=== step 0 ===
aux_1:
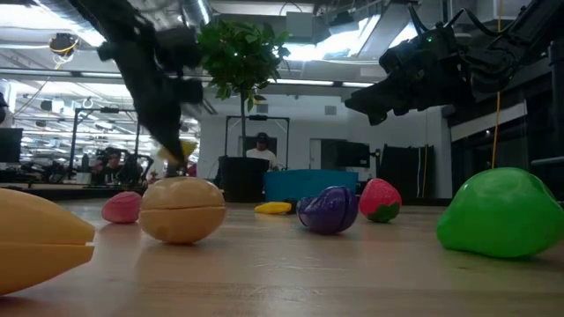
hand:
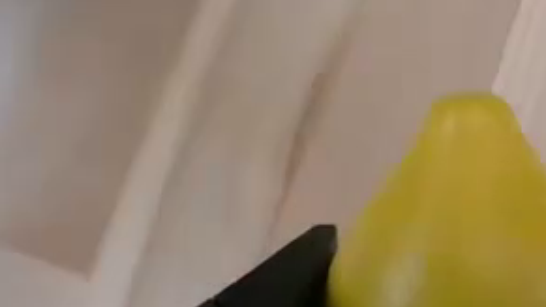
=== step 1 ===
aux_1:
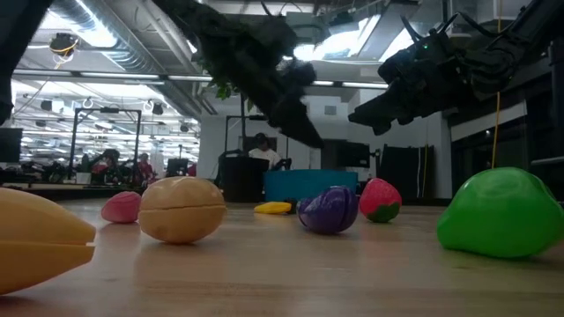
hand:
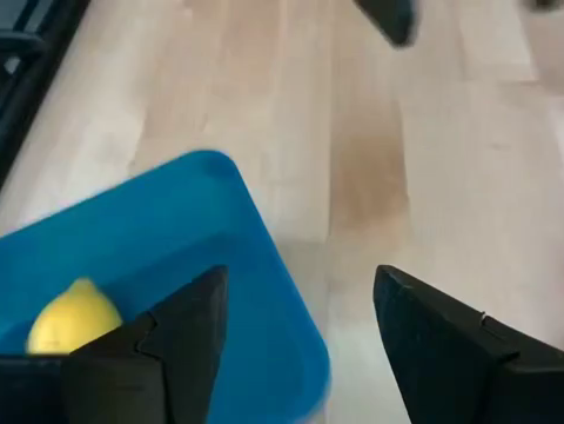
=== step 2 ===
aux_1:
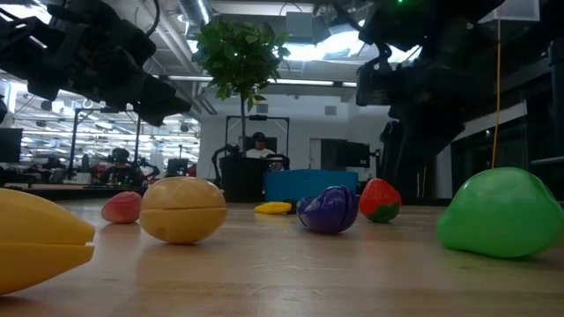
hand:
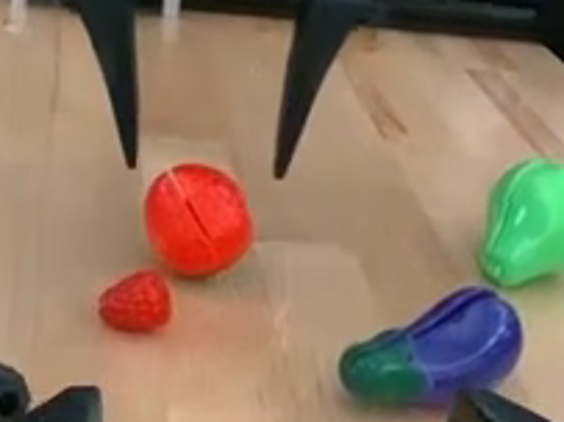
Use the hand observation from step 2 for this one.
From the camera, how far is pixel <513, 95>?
around 622 millimetres
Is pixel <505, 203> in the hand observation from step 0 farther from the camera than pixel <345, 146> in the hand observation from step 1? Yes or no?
no
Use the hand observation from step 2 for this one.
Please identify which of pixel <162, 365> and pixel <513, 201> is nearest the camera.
pixel <162, 365>
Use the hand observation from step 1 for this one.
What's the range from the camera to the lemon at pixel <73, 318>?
around 178 millimetres
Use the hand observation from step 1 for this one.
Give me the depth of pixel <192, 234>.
around 224 millimetres
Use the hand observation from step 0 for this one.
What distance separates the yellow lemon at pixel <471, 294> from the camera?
around 68 millimetres
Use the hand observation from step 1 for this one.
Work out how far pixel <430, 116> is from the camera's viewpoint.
around 259 millimetres
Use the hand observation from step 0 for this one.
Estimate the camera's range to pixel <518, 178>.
around 72 millimetres
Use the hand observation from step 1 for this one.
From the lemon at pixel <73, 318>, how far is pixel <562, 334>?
around 238 millimetres
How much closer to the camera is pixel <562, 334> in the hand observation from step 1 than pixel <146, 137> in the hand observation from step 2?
288 millimetres
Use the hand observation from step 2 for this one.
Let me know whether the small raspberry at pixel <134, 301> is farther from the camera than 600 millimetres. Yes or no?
no
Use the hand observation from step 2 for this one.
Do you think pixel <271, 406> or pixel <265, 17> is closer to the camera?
pixel <271, 406>
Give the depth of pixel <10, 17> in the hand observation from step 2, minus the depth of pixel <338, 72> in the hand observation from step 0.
403 millimetres
